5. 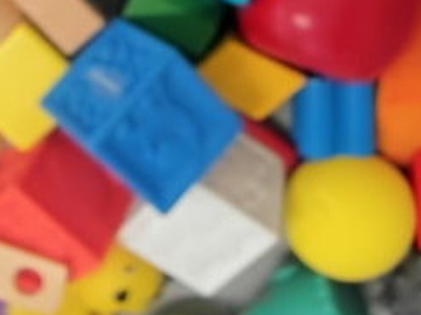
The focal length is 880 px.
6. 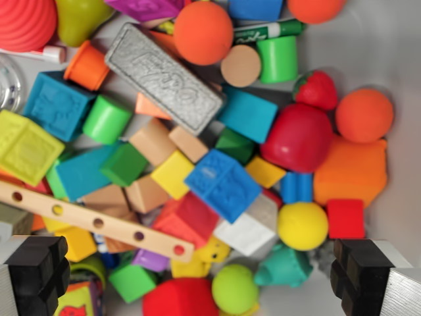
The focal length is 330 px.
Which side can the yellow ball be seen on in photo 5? Right
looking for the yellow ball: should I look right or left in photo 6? Right
